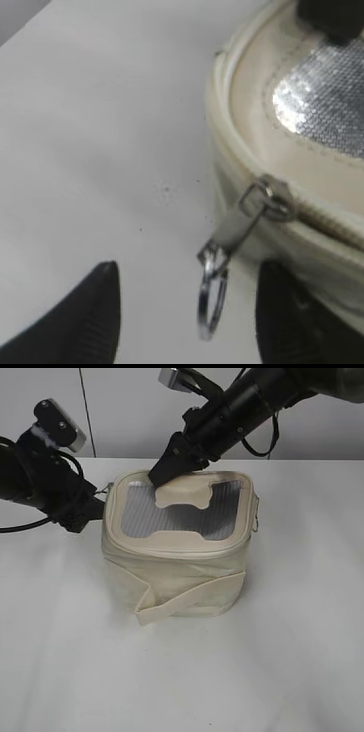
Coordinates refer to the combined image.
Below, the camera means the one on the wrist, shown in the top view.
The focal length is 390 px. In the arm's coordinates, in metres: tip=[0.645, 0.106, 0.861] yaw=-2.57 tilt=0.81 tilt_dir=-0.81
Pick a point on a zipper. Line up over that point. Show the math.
Zipper: at (339, 225)
Going straight down, the gripper lands at: (222, 325)
Gap right in the picture ≈ 0.039 m
Gap up in the picture ≈ 0.009 m
Picture right, in the arm's axes = (cos(yaw), sin(yaw)) = (cos(-2.57), sin(-2.57)) = (-0.841, -0.541)
Picture up, in the arm's axes = (-sin(yaw), cos(yaw)) = (0.541, -0.841)
Move = gap right * picture right + gap up * picture up = 0.039 * (-0.841, -0.541) + 0.009 * (0.541, -0.841) = (-0.028, -0.029) m
Target = tip + move = (0.645, 0.106) + (-0.028, -0.029) = (0.617, 0.077) m
Length of the move = sqrt((-0.028)^2 + (-0.029)^2) = 0.040 m
Already lined up (within 0.02 m)? 0.040 >= 0.02, so no
